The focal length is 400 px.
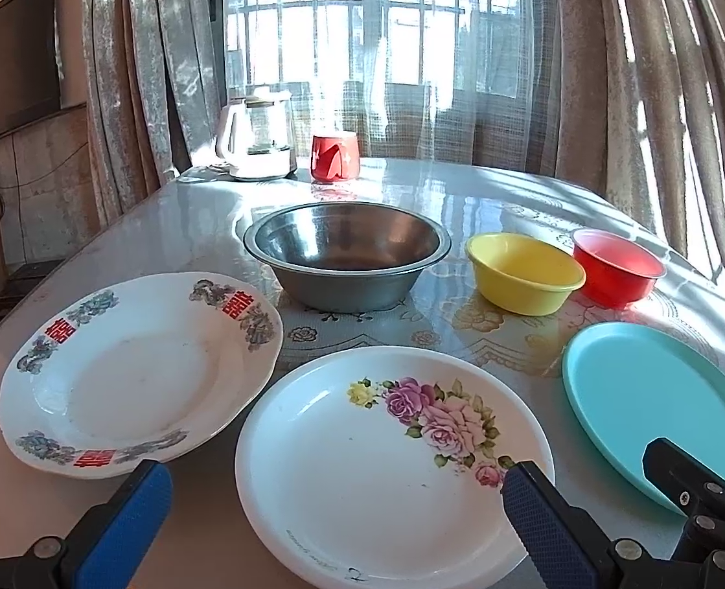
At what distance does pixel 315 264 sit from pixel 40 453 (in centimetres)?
29.2

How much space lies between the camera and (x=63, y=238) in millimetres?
1290

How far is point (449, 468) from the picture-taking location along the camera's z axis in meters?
0.189

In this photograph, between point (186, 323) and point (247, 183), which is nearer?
point (186, 323)

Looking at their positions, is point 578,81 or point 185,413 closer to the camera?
point 185,413

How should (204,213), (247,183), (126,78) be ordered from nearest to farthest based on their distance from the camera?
(204,213) → (247,183) → (126,78)

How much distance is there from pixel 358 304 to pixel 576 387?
0.575 ft

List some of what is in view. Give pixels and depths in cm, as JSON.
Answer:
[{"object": "white kettle", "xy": [258, 142], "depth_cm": 72.1}, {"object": "red mug", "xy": [334, 157], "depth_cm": 66.3}, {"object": "steel bowl", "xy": [346, 256], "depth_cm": 39.6}]

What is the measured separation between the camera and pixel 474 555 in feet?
0.462

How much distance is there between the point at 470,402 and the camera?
22.1cm

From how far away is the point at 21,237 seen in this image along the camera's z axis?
1.237 m

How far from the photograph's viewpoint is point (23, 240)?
124.5 centimetres

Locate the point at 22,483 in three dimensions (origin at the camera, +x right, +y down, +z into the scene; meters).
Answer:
(-0.208, 0.108, 0.155)

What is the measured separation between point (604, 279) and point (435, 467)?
272 mm

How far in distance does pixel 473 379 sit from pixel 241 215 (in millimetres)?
432

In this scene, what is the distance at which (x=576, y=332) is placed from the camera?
0.317 meters

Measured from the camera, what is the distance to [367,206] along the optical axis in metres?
0.405

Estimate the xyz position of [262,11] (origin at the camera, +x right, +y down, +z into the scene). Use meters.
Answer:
(-0.288, -0.906, 0.994)
